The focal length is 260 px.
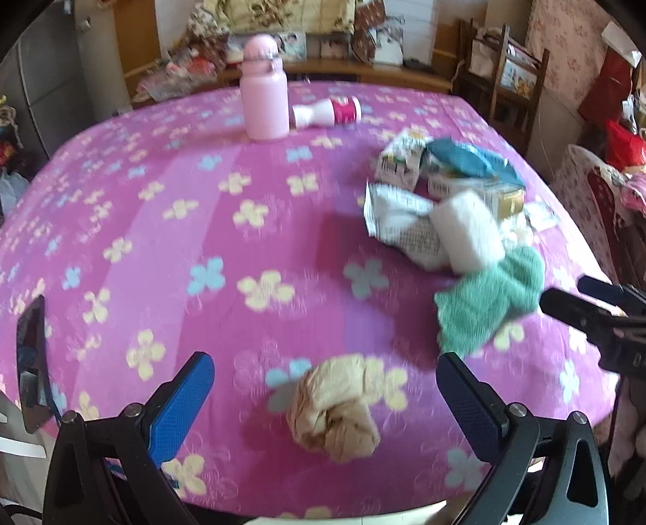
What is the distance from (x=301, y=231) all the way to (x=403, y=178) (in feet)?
0.431

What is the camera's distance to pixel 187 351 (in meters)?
0.167

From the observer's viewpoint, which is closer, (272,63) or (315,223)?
(315,223)

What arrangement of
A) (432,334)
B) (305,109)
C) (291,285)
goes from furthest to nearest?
1. (305,109)
2. (291,285)
3. (432,334)

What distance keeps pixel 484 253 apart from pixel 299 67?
1.409 meters

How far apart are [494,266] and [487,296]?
0.028 meters

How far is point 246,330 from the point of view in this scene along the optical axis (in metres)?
0.180

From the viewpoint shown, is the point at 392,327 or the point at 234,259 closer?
the point at 392,327

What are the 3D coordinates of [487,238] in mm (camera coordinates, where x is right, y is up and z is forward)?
(117, 19, 159)

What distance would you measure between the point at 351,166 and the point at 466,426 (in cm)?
30.7

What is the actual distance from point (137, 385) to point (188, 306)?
0.258ft

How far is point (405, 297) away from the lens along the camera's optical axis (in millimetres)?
200

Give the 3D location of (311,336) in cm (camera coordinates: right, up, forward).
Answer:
(-0.8, -5.2, 17.9)

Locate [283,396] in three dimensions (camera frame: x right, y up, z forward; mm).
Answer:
(-26, -86, 151)

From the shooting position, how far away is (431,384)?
0.156 m

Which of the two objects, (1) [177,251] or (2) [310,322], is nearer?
(2) [310,322]

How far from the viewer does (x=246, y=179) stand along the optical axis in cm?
29.7

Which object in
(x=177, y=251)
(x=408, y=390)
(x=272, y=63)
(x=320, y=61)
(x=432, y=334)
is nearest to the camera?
(x=408, y=390)

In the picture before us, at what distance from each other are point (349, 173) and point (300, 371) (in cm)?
23.6

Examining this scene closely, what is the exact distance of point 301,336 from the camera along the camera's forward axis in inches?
7.02

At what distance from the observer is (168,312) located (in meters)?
0.186

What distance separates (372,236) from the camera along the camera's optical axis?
23.9 centimetres

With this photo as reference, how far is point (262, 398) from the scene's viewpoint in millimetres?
150
